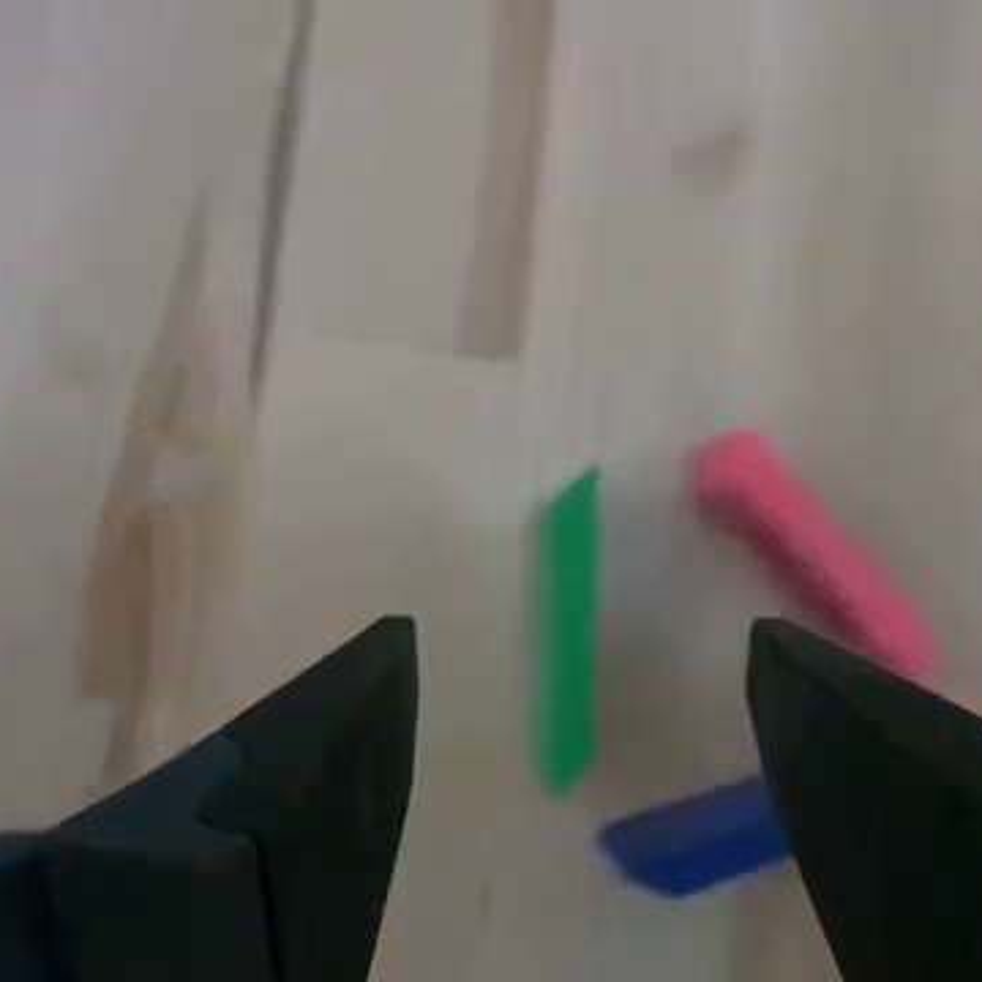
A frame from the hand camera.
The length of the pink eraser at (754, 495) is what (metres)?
0.050 metres

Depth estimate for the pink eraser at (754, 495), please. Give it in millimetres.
139 millimetres

